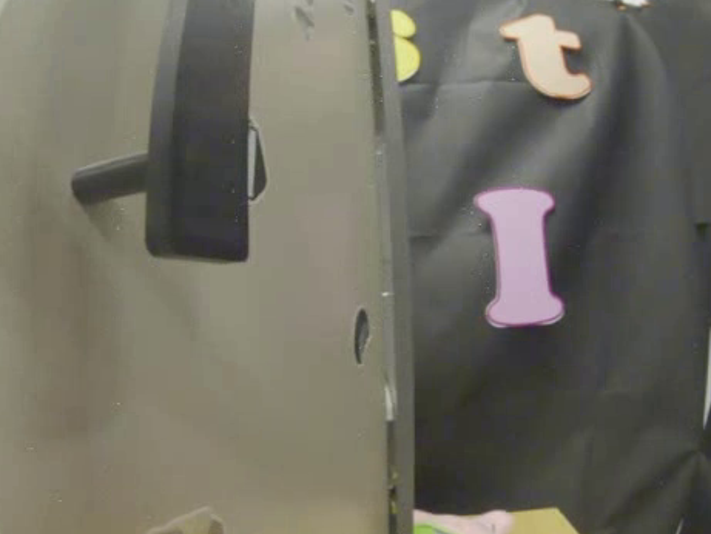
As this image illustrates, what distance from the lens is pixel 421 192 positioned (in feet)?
3.131

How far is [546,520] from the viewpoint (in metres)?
0.733

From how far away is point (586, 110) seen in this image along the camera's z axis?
0.904 metres

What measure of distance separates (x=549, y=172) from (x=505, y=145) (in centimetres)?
10.5

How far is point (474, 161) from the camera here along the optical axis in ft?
3.073

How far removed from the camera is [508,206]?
2.986ft

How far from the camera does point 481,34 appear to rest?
0.967 m

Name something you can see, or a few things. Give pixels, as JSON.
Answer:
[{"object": "grey shoe cabinet door", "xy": [117, 338]}]

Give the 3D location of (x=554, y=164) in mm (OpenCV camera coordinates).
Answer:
(383, -245, 902)

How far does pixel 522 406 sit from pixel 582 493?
0.254 metres

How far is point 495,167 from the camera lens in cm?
93.2

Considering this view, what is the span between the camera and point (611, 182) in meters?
0.883

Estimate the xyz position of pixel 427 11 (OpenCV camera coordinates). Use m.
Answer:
(0.164, -0.692, 0.993)
